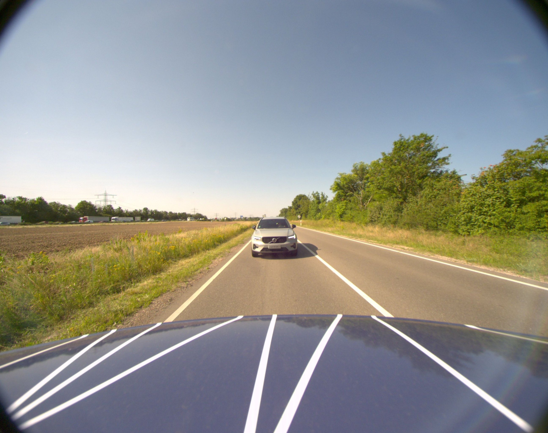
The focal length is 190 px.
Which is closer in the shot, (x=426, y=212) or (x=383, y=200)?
(x=426, y=212)

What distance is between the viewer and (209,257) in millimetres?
8419

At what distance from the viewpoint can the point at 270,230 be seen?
9694mm

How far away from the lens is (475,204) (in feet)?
28.7

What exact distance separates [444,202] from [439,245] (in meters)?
3.07

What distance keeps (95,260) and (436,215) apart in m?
15.8

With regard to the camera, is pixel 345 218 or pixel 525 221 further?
pixel 345 218

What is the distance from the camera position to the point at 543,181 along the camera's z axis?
6743 millimetres

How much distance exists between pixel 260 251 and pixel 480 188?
10473 mm

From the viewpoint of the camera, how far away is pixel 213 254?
9707mm

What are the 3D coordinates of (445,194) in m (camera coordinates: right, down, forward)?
(10.19, -1.42, 11.50)

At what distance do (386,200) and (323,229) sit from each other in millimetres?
11072

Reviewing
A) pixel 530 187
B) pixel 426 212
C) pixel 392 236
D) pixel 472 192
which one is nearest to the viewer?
pixel 530 187

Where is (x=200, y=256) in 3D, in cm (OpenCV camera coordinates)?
(-342, 173, 883)

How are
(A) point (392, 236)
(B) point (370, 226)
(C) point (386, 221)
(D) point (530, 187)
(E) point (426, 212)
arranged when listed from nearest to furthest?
(D) point (530, 187)
(E) point (426, 212)
(A) point (392, 236)
(C) point (386, 221)
(B) point (370, 226)

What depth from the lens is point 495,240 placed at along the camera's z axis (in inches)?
314

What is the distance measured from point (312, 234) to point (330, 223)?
9.75 metres

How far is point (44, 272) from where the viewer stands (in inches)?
206

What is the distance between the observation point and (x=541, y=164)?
21.5ft

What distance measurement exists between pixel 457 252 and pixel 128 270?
1222 centimetres

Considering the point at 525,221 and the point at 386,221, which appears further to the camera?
the point at 386,221

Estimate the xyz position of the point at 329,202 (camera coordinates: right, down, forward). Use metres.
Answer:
(9.42, -2.83, 33.20)

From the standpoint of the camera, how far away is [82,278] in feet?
15.8
